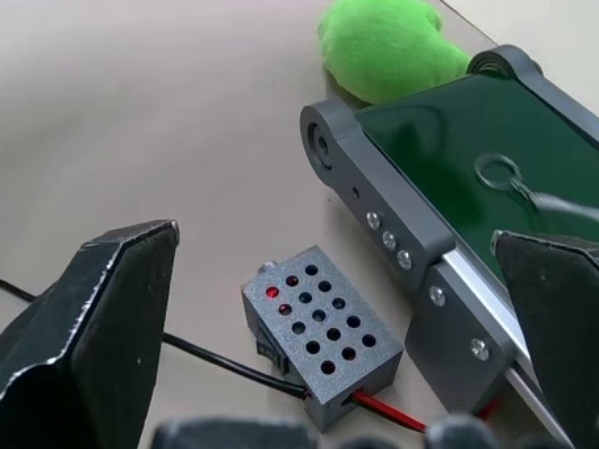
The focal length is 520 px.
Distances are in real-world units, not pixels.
The distance separating point <506, 144> and point <394, 65> is roughly 4.2 in.
Point <316, 156> appears at a camera distance of 9.4 in.
From the lens, point <394, 65> is about 11.7 in away.
The distance from the camera to point <153, 204> is 10.7 in.
